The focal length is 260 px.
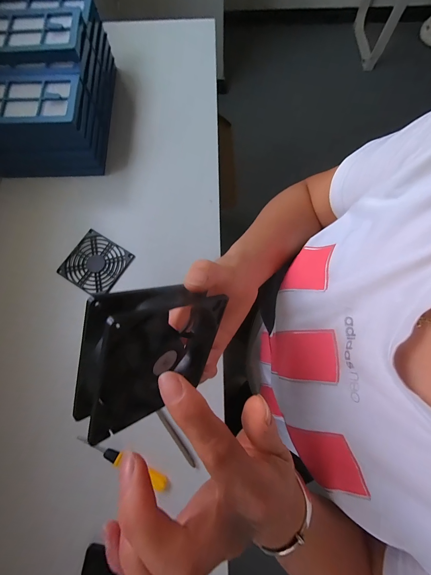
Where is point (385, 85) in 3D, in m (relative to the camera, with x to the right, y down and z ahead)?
(0.982, -1.163, 1.504)

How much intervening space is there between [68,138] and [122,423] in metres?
0.41

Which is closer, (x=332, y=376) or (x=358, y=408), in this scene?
(x=358, y=408)

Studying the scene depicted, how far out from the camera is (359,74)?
1.50 metres

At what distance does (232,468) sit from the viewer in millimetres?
128

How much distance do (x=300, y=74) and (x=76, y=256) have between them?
1.78 m

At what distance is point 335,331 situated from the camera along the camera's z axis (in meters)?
0.26

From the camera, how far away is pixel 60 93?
1.224 ft

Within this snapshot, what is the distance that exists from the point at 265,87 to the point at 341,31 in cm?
59.2

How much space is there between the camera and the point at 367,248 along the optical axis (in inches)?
9.36

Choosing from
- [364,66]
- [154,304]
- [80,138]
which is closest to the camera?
[154,304]

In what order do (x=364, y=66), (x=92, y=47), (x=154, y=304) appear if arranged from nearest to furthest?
(x=154, y=304) → (x=92, y=47) → (x=364, y=66)

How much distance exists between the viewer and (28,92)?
0.38 m

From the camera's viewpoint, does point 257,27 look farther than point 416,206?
Yes

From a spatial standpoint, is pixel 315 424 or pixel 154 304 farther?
pixel 315 424

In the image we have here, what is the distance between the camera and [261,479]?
139 millimetres

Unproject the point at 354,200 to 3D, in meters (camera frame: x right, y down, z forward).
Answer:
(0.143, -0.090, 0.268)

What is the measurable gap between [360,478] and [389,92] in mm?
2016

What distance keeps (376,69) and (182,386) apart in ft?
6.91

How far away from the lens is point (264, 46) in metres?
1.51

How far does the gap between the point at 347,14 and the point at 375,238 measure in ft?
7.03

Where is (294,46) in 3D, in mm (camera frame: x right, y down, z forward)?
(468, -1437, 1552)

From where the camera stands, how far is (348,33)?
5.067 ft
